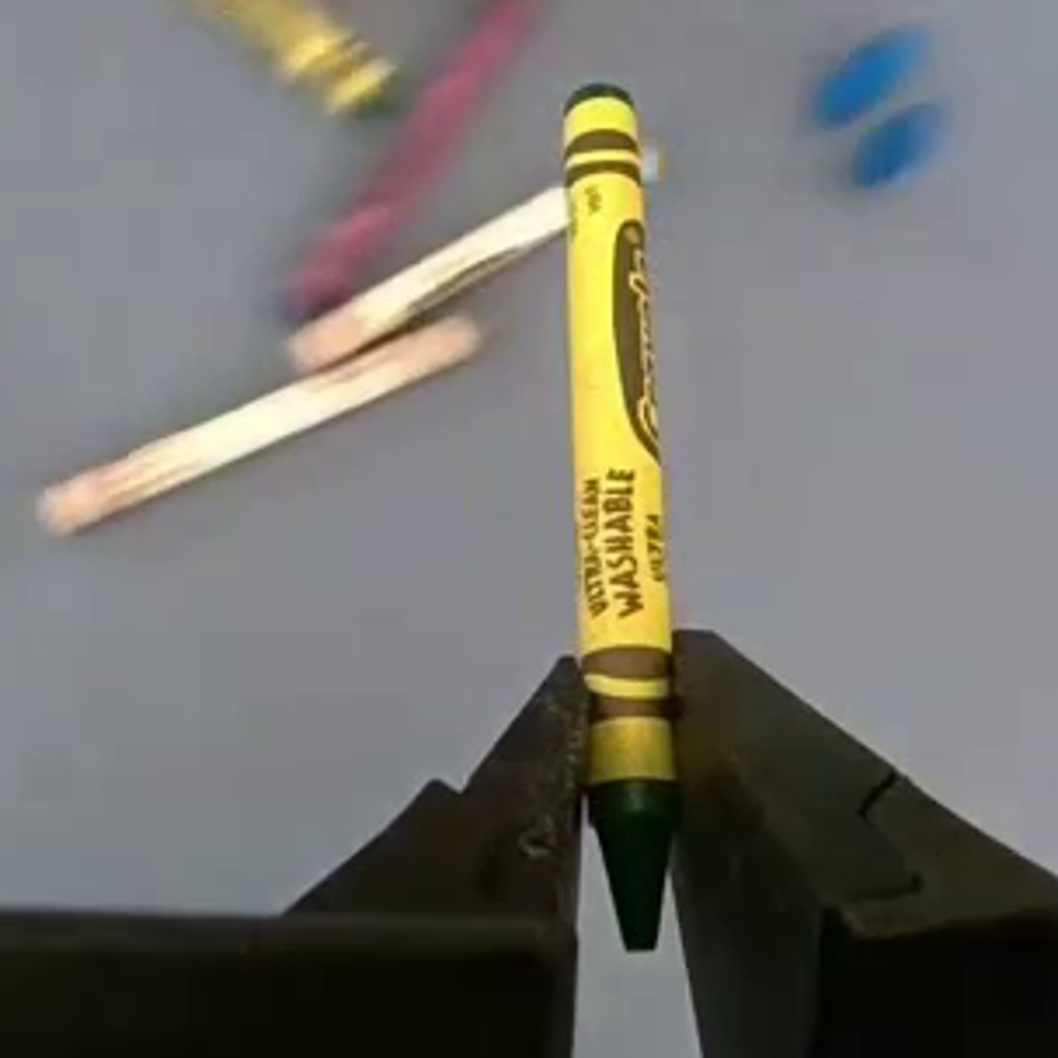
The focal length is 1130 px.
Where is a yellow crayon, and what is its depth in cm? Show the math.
Position in the image: (614, 447)
Edges: (606, 84), (637, 947)
Size in the image = sqrt((637 - 606)**2 + (947 - 84)**2) = 864 px
Physical size ~ 8.1 cm
Distance = focal length * physical size / size in the image = 1130 * 8.1 / 864 = 10.6 cm
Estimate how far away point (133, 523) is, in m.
0.200
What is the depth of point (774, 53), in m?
0.244
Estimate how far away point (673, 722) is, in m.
0.088
